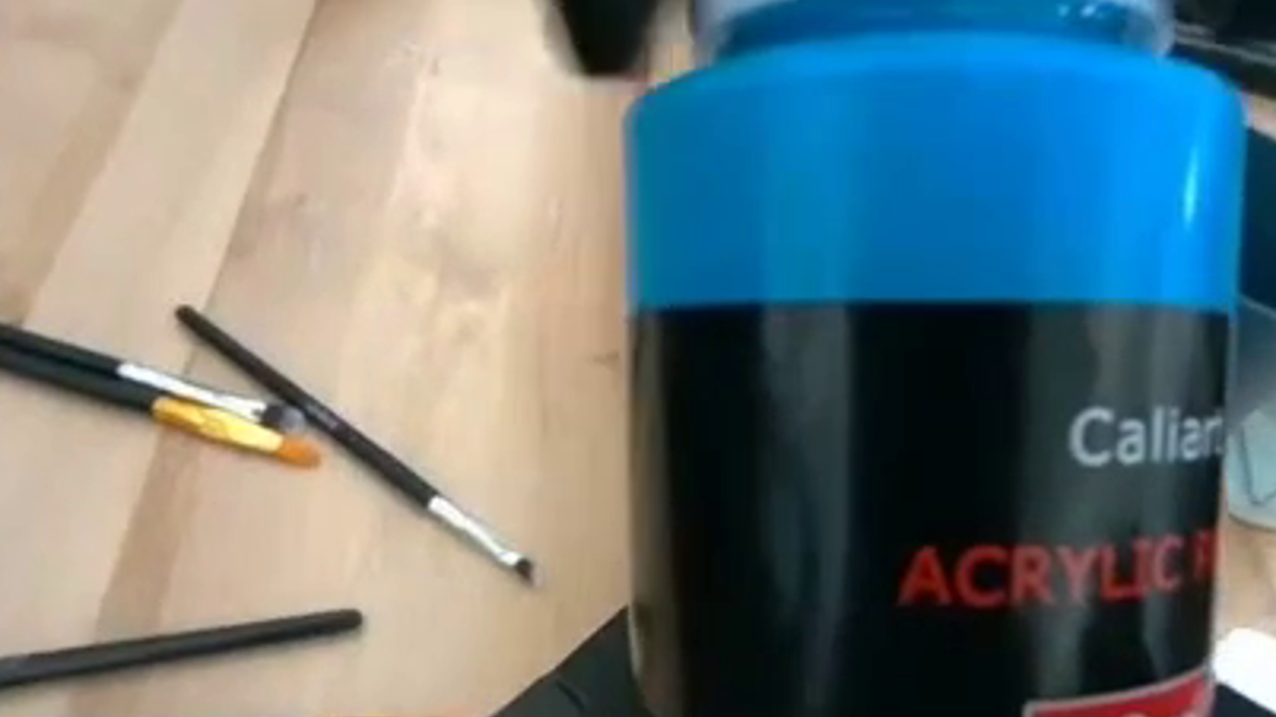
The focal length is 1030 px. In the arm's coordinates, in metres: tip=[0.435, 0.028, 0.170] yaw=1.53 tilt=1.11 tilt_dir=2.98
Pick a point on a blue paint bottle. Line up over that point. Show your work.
Blue paint bottle: at (931, 433)
Going straight down, the gripper lands at: (862, 643)
Offset right in the picture ≈ -0.014 m, ignoring height (the point only appears right of the landing spot because of the viewpoint)
Offset up in the picture ≈ -0.022 m, ignoring height (the point only appears above the landing spot because of the viewpoint)
Picture right, in the arm's axes = (cos(yaw), sin(yaw)) = (cos(1.53), sin(1.53)) = (0.041, 0.999)
Picture up, in the arm's axes = (-sin(yaw), cos(yaw)) = (-0.999, 0.041)
Move = offset right × picture right + offset up × picture up = -0.014 × (0.041, 0.999) + (-0.022) × (-0.999, 0.041) = (0.021, -0.015) m
New position = tip + move = (0.435, 0.028) + (0.021, -0.015) = (0.456, 0.013) m
Length of the move = √(0.021² + (-0.015)²) = 0.026 m
Lined up before the move (within 0.02 m)? 0.026 ≥ 0.02, so no
